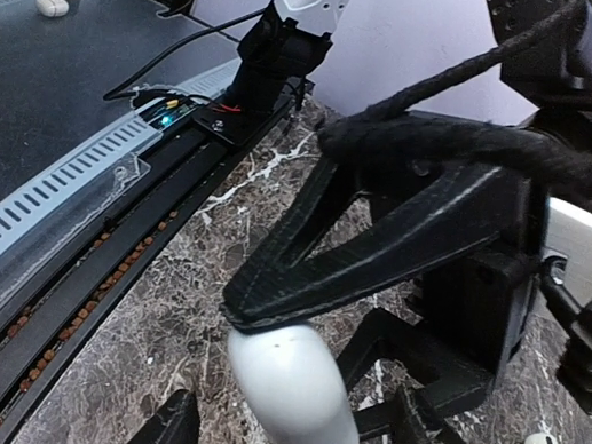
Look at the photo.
sensor-to-surface at <544, 374> distance:
42.2 centimeters
real distance the surface at <575, 412> to the surface at <317, 346>:
53.9 centimeters
lens-to-surface at <32, 296> distance:
22.2 centimeters
direct distance the surface at <565, 48>–the surface at <118, 213>:
32.3 centimeters
